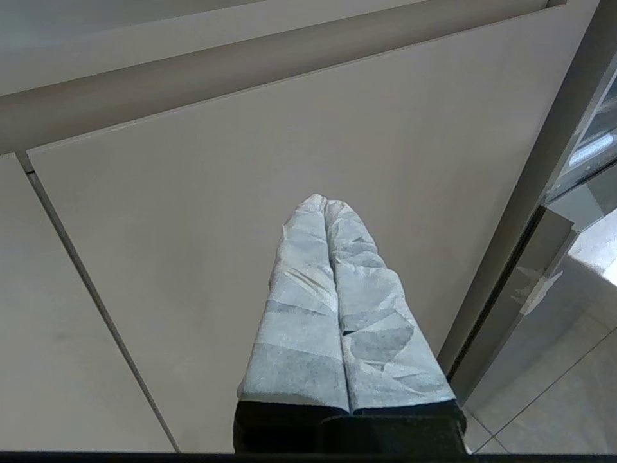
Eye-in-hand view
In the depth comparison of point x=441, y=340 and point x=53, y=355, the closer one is point x=53, y=355.
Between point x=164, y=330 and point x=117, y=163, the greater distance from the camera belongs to point x=164, y=330.
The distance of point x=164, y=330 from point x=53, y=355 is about 73 mm.
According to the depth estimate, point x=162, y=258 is 260 mm from the camera.
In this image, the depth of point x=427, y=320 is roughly 701 mm.
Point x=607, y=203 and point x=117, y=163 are 684 mm apart.
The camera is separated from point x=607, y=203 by 634 mm.
